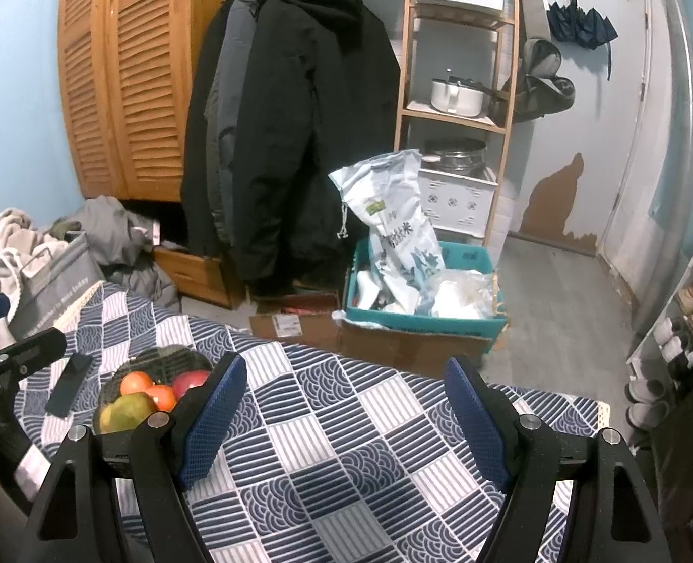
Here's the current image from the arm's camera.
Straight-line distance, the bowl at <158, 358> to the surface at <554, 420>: 676 millimetres.
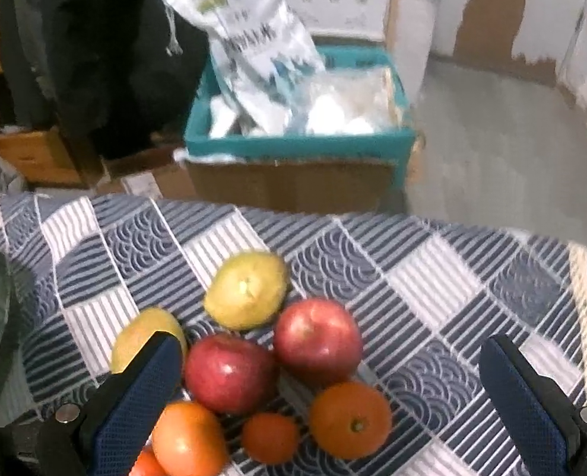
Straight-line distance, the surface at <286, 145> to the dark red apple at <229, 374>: 353 millimetres.
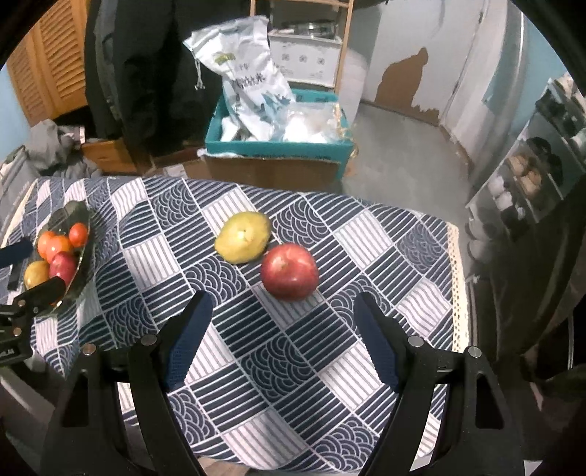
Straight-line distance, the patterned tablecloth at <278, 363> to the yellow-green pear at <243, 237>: 164 millimetres.
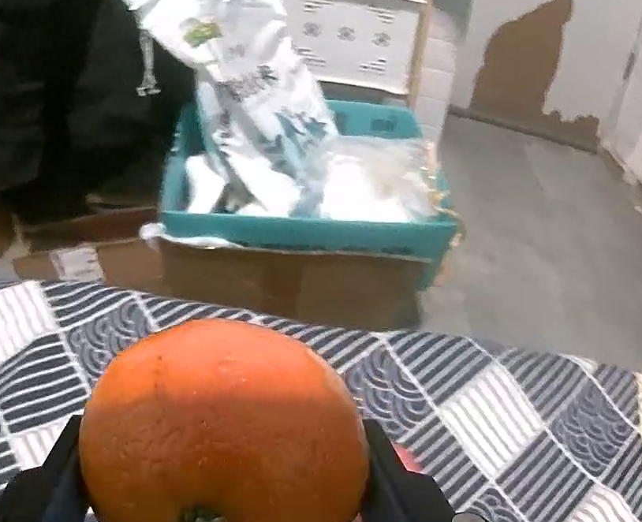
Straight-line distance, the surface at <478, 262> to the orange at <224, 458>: 1089 millimetres.
